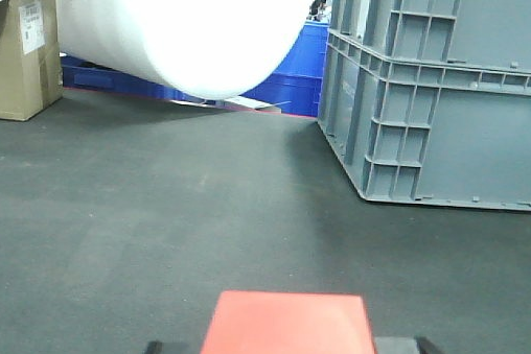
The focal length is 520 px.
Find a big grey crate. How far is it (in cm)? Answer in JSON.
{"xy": [429, 135], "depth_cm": 82.4}
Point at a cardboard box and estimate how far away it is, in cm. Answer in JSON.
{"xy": [3, 62], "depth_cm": 103.4}
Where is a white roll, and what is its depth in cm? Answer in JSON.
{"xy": [210, 49], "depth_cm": 119.8}
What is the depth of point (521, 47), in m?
0.781
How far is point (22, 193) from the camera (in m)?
0.764
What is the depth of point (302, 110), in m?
1.642
